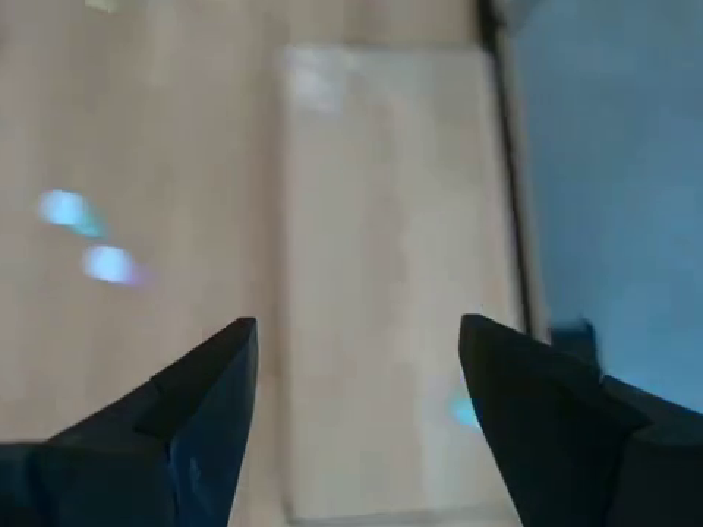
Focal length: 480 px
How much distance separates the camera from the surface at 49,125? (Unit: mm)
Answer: That's 434 millimetres.
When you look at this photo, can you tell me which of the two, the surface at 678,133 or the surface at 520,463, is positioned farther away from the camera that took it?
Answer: It's the surface at 678,133.
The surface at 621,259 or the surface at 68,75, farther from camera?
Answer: The more distant is the surface at 621,259.
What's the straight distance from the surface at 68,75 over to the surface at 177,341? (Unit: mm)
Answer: Around 289 millimetres, point to point.
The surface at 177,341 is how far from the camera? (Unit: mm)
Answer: Close to 412 millimetres.
